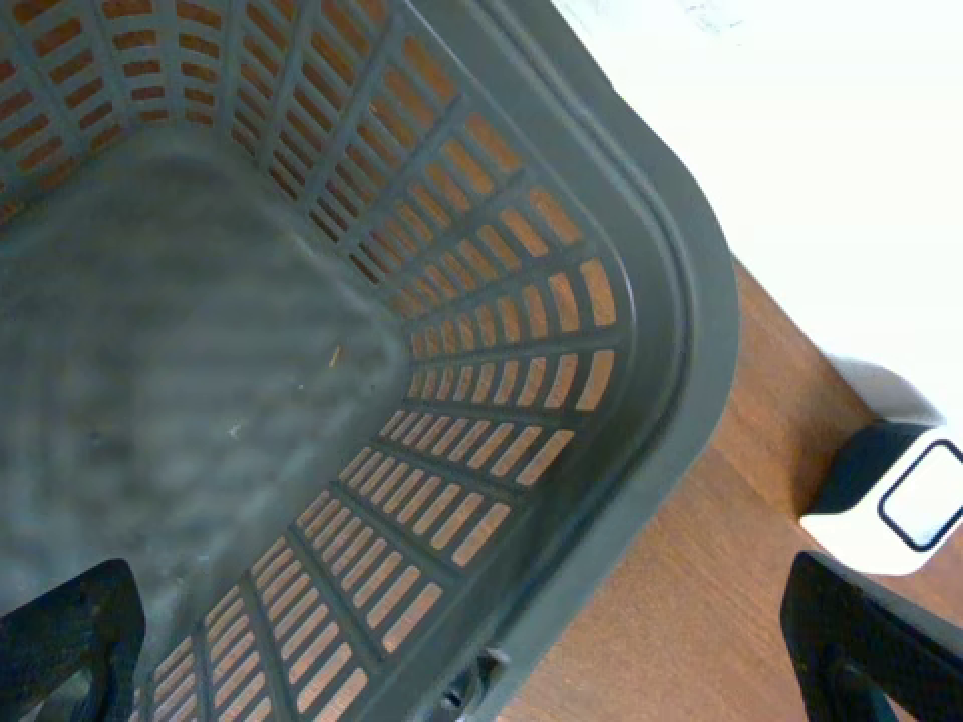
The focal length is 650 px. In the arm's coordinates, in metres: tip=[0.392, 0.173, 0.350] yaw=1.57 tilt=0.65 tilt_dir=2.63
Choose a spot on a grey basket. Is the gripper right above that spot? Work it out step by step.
Grey basket: pixel (257, 243)
Where the gripper would land: (278, 465)
Gap right in the image ~ -0.018 m
Gap up in the image ~ 0.140 m
Image right, in the arm's axes = (cos(yaw), sin(yaw)) = (cos(1.57), sin(1.57)) = (0.001, 1.000)
Image up, in the arm's axes = (-sin(yaw), cos(yaw)) = (-1.000, 0.001)
Move = gap right * image right + gap up * image up = -0.018 * (0.001, 1.000) + 0.140 * (-1.000, 0.001) = (-0.140, -0.018) m
Target = tip + move = (0.392, 0.173) + (-0.140, -0.018) = (0.252, 0.155) m
Distance to move = sqrt((-0.140)**2 + (-0.018)**2) = 0.141 m
Lined up (within 0.02 m)? 0.141 >= 0.02, so no
